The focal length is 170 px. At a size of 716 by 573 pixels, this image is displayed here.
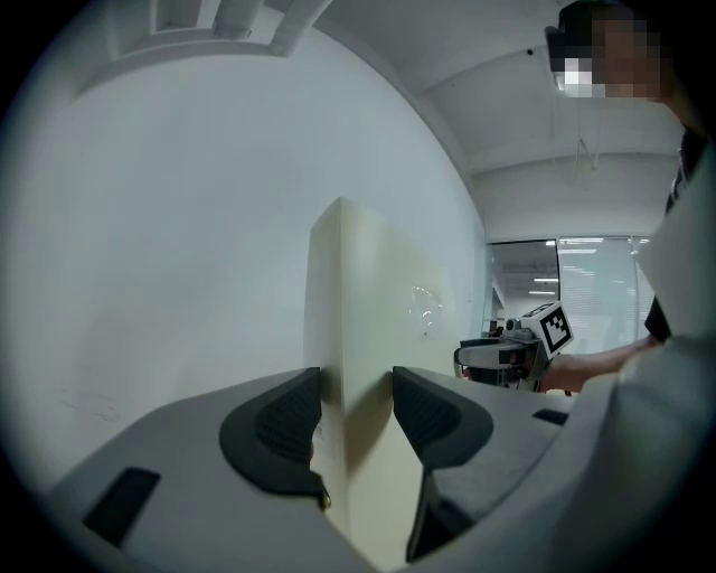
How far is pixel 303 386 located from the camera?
0.079 metres

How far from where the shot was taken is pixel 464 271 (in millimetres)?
1261

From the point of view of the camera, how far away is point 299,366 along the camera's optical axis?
39.4 cm

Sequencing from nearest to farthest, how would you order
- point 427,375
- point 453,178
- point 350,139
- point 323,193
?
point 427,375 → point 323,193 → point 350,139 → point 453,178

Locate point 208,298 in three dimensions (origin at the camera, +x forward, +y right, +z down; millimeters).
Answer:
(267, -291, 24)

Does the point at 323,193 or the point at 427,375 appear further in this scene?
the point at 323,193

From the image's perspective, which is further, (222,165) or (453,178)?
(453,178)

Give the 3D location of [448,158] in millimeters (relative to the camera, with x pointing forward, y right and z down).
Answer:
(1126, 762, -1083)

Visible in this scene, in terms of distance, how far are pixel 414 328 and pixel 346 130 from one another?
668 millimetres

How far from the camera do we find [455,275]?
3.625ft

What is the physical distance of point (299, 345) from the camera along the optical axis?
0.395 meters

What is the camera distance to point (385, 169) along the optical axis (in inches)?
23.19

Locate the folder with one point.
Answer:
(380,301)

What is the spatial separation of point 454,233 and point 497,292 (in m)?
5.320

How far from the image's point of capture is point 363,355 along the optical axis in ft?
0.324

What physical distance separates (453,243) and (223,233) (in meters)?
1.246

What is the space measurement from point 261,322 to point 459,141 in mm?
3119

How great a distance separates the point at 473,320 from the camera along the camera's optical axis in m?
1.541
